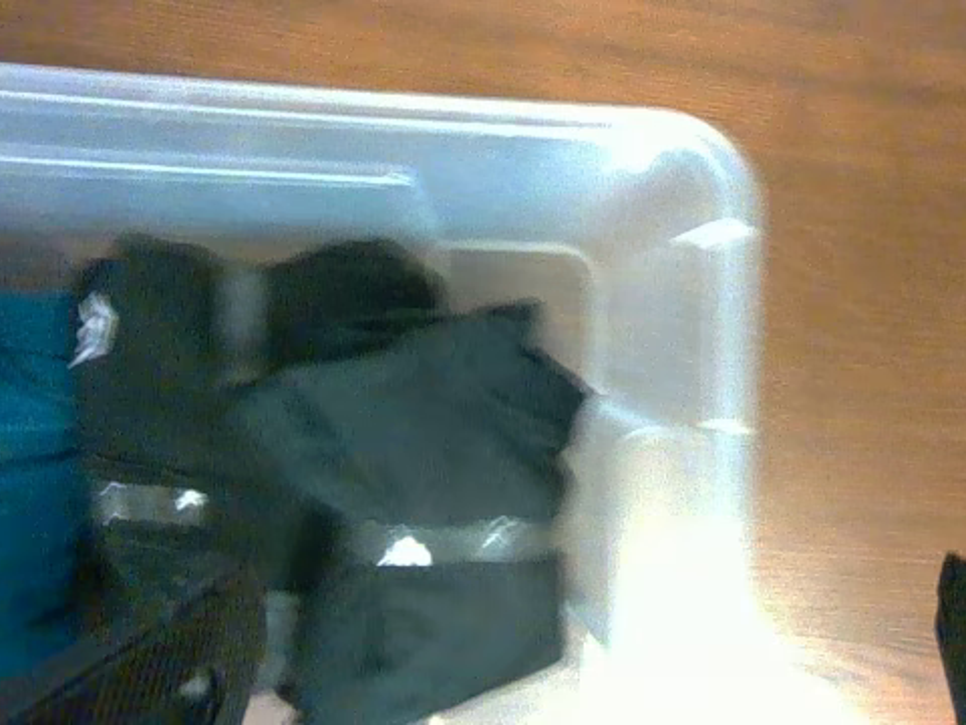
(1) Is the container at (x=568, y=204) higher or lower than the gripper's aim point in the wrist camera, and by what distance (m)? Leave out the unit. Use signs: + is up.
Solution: +0.023
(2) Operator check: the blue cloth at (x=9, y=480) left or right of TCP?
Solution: left
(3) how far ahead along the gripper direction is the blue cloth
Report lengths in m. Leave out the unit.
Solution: 0.118
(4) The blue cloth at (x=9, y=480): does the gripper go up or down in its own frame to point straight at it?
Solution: down
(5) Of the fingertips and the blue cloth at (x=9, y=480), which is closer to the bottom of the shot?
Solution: the fingertips
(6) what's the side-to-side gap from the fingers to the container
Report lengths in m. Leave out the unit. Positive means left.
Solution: +0.003
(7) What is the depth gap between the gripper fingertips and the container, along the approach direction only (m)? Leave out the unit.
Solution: 0.174
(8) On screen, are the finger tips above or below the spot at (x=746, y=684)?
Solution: above
